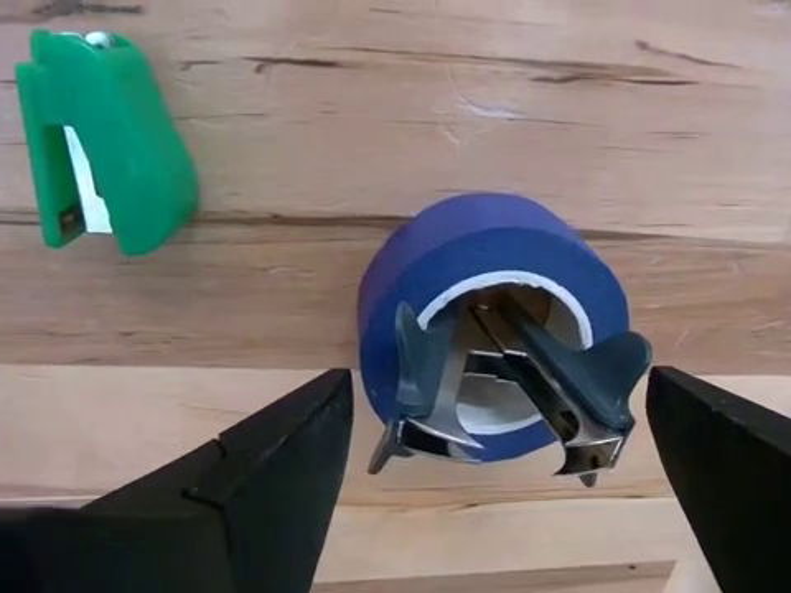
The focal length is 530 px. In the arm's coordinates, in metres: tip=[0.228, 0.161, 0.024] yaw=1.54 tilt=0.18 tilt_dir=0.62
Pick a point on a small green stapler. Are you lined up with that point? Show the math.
Small green stapler: pixel (94, 139)
Spot straight below the gripper: (511, 384)
Offset right in the picture ≈ -0.075 m
Offset up in the picture ≈ 0.048 m
Picture right, in the arm's axes = (cos(yaw), sin(yaw)) = (cos(1.54), sin(1.54)) = (0.031, 1.000)
Picture up, in the arm's axes = (-sin(yaw), cos(yaw)) = (-1.000, 0.031)
Move = offset right × picture right + offset up × picture up = -0.075 × (0.031, 1.000) + 0.048 × (-1.000, 0.031) = (-0.050, -0.074) m
Goal = tip + move = (0.228, 0.161) + (-0.050, -0.074) = (0.178, 0.087) m
Length of the move = √((-0.050)² + (-0.074)²) = 0.089 m
Lined up (within 0.02 m)? 0.089 ≥ 0.02, so no
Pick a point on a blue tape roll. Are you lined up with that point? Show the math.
Blue tape roll: pixel (493, 313)
Spot straight below the gripper: (511, 384)
Offset right in the picture ≈ -0.001 m
Offset up in the picture ≈ 0.010 m
Picture right, in the arm's axes = (cos(yaw), sin(yaw)) = (cos(1.54), sin(1.54)) = (0.031, 1.000)
Picture up, in the arm's axes = (-sin(yaw), cos(yaw)) = (-1.000, 0.031)
Move = offset right × picture right + offset up × picture up = -0.001 × (0.031, 1.000) + 0.010 × (-1.000, 0.031) = (-0.010, -0.001) m
Goal = tip + move = (0.228, 0.161) + (-0.010, -0.001) = (0.218, 0.160) m
Length of the move = √((-0.010)² + (-0.001)²) = 0.010 m
Lined up (within 0.02 m)? 0.010 < 0.02, so yes
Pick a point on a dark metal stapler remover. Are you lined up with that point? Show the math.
Dark metal stapler remover: pixel (514, 382)
Spot straight below the gripper: (511, 384)
Offset right in the picture ≈ 0.002 m
Offset up in the picture ≈ -0.001 m
Picture right, in the arm's axes = (cos(yaw), sin(yaw)) = (cos(1.54), sin(1.54)) = (0.031, 1.000)
Picture up, in the arm's axes = (-sin(yaw), cos(yaw)) = (-1.000, 0.031)
Move = offset right × picture right + offset up × picture up = 0.002 × (0.031, 1.000) + (-0.001) × (-1.000, 0.031) = (0.001, 0.002) m
Goal = tip + move = (0.228, 0.161) + (0.001, 0.002) = (0.229, 0.163) m
Length of the move = √(0.001² + 0.002²) = 0.002 m
Lined up (within 0.02 m)? 0.002 < 0.02, so yes
